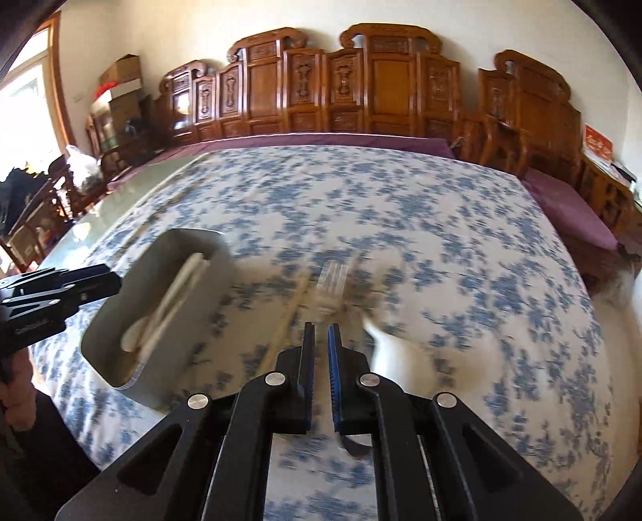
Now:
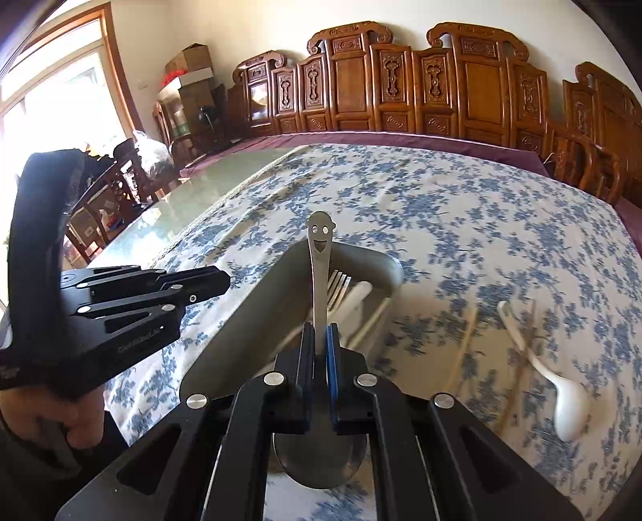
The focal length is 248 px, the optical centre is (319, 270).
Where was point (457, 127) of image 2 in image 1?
[363, 122]
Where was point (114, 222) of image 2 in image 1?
[50, 239]
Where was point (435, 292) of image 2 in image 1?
[271, 261]
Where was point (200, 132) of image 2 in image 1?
[126, 144]
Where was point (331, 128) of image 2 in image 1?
[245, 133]
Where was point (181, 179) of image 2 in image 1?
[108, 193]
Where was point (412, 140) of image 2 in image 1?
[317, 138]
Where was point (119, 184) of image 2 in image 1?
[53, 201]
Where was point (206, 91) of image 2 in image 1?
[134, 103]
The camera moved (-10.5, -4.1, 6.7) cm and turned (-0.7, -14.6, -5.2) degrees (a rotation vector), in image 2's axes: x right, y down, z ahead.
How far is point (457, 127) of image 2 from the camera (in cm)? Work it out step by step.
Same point in image 1: (363, 122)
Lens distortion: too large to triangulate
Depth: about 90.3 cm
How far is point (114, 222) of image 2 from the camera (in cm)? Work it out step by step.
Same point in image 1: (50, 239)
Lens distortion: too large to triangulate
Depth: about 97.5 cm
